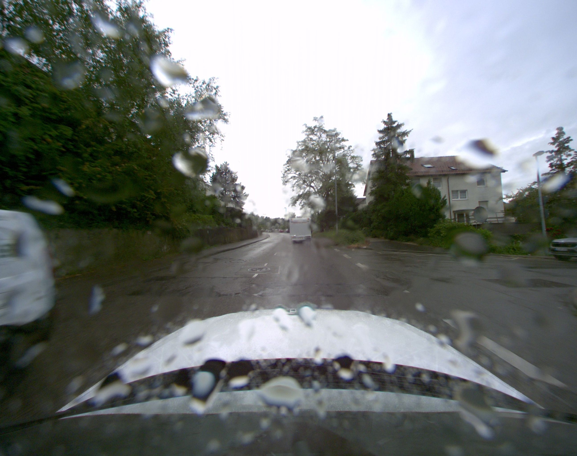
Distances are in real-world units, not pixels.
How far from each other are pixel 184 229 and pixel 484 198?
33127 mm

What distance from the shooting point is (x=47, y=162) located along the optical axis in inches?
263

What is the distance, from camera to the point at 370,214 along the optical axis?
25.3m

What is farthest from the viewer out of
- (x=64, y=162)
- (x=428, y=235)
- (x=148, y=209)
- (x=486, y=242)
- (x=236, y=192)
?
(x=236, y=192)

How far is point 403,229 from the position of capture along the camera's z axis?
17.8 metres

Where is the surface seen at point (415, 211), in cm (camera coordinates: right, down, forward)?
(949, -117, 1661)

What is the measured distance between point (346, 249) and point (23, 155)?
46.7 feet

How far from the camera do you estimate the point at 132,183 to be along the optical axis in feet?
28.3

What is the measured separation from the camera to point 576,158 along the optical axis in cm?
1384

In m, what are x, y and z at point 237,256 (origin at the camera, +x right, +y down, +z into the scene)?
(-3.22, 1.72, 12.54)

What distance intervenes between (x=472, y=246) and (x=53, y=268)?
707 inches

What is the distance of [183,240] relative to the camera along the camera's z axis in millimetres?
13779

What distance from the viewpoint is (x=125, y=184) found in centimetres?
902

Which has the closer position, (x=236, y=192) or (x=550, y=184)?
(x=550, y=184)

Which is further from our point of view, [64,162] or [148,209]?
[148,209]

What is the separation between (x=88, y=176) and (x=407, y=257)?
1323 cm

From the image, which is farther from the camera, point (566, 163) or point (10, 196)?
point (566, 163)

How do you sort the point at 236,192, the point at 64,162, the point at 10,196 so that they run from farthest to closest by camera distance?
the point at 236,192
the point at 64,162
the point at 10,196

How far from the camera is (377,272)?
7290 millimetres

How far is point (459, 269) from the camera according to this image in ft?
26.0

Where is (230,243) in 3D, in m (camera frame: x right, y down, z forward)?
(-6.60, 1.71, 22.85)

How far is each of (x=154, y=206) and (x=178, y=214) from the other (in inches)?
81.8

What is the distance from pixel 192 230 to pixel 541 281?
53.1 ft
